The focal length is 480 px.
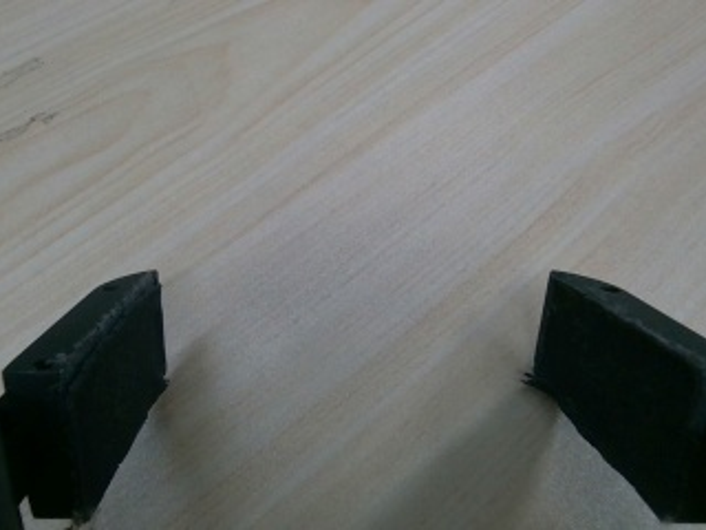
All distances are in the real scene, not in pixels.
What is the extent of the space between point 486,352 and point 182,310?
0.071 meters

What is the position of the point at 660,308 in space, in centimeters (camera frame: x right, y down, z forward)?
(7.1, 1.0, 11.7)

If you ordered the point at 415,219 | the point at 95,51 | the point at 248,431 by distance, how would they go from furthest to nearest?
the point at 95,51
the point at 415,219
the point at 248,431

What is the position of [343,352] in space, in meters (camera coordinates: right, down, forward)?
(-0.002, 0.020, 0.109)

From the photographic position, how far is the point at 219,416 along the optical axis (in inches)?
4.01

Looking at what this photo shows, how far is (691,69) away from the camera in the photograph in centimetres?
15.3

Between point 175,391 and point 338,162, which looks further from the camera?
point 338,162

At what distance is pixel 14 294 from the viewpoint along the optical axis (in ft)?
0.365

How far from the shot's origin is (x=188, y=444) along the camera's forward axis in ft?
0.324

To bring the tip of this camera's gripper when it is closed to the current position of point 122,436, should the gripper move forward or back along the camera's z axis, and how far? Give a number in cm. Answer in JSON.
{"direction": "back", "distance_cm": 4.0}

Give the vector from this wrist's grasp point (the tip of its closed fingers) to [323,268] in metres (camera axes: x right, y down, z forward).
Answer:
(-0.007, -0.007, 0.005)

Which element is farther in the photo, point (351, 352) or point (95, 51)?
point (95, 51)

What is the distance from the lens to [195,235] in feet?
0.398

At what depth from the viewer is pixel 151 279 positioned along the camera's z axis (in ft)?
0.284

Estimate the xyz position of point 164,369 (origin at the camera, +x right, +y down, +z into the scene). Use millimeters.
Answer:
(-43, 24, 104)

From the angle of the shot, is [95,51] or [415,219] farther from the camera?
[95,51]

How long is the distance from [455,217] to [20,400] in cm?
10.2

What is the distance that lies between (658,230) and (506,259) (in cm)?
4.0

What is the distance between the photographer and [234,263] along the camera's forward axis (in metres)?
0.118

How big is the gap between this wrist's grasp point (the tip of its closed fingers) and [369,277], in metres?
0.008

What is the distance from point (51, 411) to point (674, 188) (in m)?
0.148

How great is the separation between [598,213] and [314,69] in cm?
9.2

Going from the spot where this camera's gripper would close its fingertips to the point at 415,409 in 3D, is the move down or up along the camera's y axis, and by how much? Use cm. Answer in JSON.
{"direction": "down", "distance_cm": 2.3}

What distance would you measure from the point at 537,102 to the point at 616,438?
102 mm

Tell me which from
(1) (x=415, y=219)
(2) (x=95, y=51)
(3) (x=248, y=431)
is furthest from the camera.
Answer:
(2) (x=95, y=51)

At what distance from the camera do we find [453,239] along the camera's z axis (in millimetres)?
124

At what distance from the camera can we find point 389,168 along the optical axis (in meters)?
0.133
